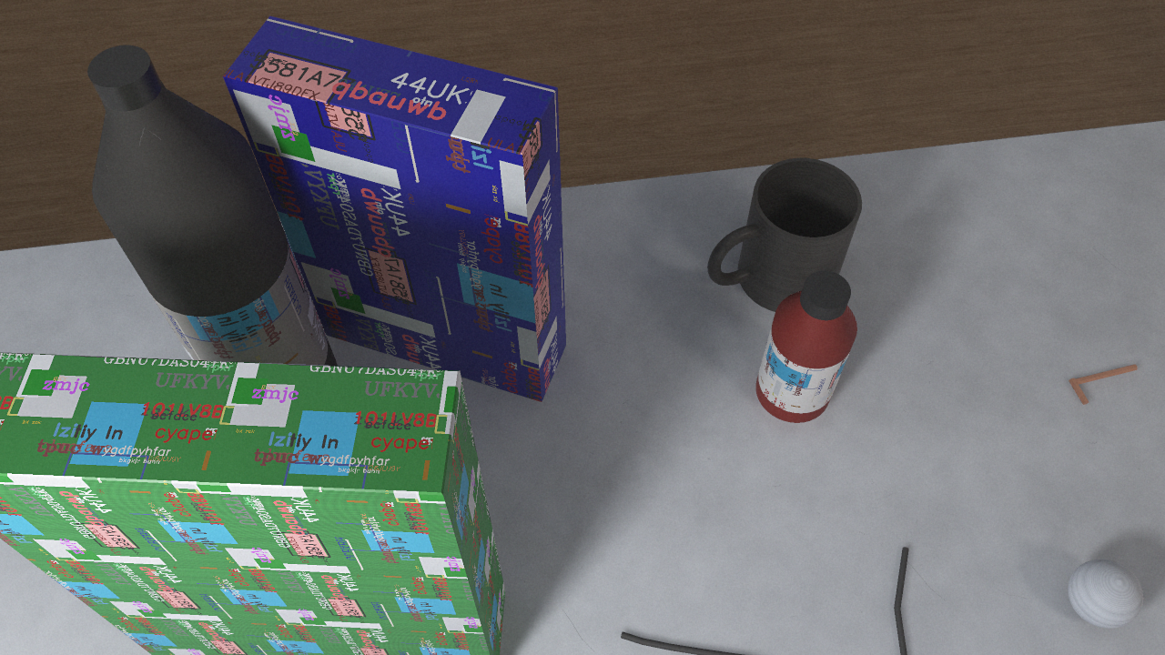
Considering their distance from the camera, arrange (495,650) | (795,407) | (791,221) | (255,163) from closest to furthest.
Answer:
1. (255,163)
2. (495,650)
3. (795,407)
4. (791,221)

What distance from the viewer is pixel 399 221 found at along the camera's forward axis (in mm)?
617

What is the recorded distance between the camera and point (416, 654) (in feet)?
1.962

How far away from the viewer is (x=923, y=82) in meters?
2.097

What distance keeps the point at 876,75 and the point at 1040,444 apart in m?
1.535

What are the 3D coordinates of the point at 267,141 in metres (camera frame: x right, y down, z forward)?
(-0.185, -0.109, 0.596)

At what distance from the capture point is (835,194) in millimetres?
766

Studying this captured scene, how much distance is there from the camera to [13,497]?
0.424 m

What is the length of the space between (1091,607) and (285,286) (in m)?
0.541

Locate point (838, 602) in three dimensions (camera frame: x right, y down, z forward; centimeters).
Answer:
(16.8, 18.1, 66.6)

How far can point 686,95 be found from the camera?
208.0 centimetres

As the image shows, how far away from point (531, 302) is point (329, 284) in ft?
0.535

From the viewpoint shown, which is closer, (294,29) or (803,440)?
(294,29)

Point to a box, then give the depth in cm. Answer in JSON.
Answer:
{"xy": [413, 199], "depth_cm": 59.3}

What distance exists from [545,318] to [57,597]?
371mm

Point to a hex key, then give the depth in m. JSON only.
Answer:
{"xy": [1097, 377], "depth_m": 0.754}

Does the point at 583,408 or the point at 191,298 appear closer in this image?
the point at 191,298

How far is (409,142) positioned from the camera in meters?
0.551

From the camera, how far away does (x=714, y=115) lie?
204.9 cm
